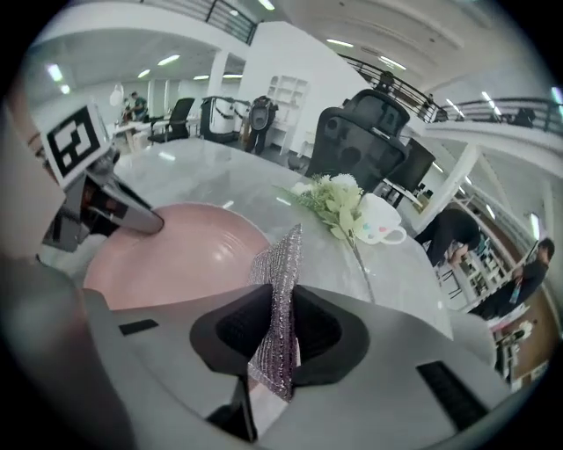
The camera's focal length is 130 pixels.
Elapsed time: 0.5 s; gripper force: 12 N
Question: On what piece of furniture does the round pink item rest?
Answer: On the table

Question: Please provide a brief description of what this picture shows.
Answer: A gripper holds a shiny, silvery textured item above a table bearing a pink plate, artificial-looking flowers and a white cup, in a large office-like space with people in the background.

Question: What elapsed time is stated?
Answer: The stated elapsed time is 0.5 s.

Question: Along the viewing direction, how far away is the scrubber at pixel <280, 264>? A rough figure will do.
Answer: 11 centimeters.

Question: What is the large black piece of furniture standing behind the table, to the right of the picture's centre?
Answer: Chair

